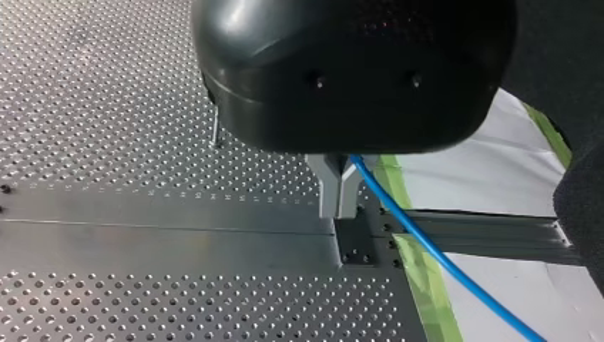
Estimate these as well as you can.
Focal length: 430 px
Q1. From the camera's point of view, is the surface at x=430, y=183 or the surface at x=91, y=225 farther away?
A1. The surface at x=430, y=183

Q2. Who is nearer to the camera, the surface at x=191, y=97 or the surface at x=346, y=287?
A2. The surface at x=346, y=287

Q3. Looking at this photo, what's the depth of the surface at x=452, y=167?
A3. 30.1 inches

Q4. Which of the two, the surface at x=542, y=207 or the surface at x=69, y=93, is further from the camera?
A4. The surface at x=542, y=207

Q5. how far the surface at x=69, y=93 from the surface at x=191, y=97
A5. 7.1 inches

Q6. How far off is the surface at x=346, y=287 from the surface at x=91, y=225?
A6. 12.8 inches

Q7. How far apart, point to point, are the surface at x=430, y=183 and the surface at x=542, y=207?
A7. 8.2 inches

